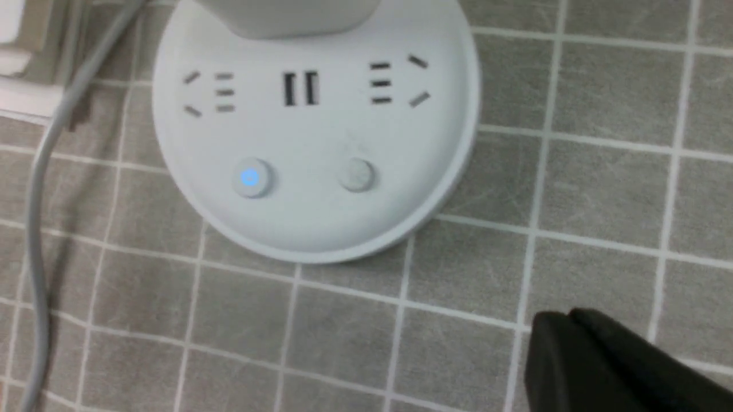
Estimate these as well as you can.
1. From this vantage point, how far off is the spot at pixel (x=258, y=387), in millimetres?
239 mm
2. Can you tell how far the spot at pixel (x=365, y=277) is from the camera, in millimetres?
230 mm
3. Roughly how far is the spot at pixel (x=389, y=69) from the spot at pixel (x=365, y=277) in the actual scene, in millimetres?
90 mm
